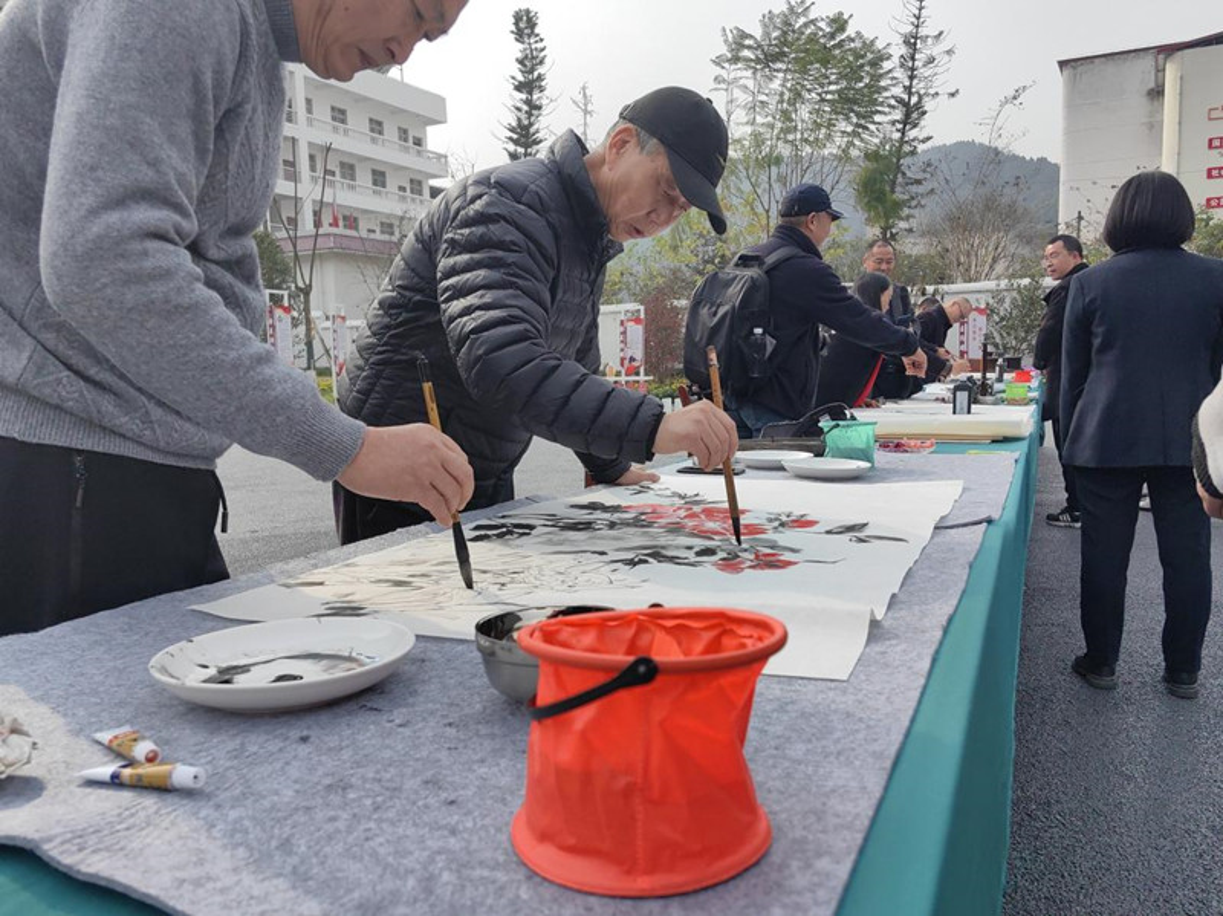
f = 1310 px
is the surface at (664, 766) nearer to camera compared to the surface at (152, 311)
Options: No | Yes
Yes
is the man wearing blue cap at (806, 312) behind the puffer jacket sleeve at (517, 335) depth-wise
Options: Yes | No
Yes
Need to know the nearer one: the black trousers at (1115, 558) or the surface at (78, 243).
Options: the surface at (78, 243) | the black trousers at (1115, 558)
the surface at (78, 243)
